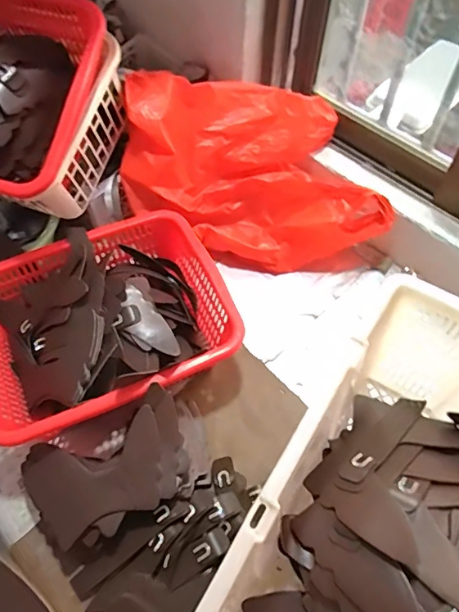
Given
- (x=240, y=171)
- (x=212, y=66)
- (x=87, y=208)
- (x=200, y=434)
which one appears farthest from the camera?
(x=212, y=66)

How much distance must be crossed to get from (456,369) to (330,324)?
0.335m

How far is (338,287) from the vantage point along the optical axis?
89.7 centimetres

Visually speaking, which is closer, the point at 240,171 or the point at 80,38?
the point at 80,38

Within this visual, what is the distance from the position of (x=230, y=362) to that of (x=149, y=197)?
32.5 cm

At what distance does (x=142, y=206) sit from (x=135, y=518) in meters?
0.517

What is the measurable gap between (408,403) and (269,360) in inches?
10.41

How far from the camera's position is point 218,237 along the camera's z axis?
0.889m

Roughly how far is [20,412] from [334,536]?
1.611 ft

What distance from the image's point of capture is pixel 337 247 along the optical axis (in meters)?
0.866

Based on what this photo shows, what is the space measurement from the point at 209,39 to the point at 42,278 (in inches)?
24.64

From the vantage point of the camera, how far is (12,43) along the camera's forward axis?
2.407ft

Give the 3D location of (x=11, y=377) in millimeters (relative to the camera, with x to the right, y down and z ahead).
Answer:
(-347, 113, 748)

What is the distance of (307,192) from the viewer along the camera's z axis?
889 millimetres

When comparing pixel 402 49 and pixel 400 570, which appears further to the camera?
pixel 402 49

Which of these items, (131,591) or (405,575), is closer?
(131,591)

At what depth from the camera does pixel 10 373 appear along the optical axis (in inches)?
29.64

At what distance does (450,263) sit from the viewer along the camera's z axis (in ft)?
2.669

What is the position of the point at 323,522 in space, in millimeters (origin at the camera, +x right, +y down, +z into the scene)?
(93, 214, 471)

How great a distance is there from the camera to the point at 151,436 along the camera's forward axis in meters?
0.637

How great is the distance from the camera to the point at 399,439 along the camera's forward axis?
0.541 meters

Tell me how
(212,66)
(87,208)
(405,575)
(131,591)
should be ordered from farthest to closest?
(212,66) > (87,208) > (405,575) > (131,591)

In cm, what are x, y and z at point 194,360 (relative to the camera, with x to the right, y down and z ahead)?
(-5.0, 7.7, 67.4)
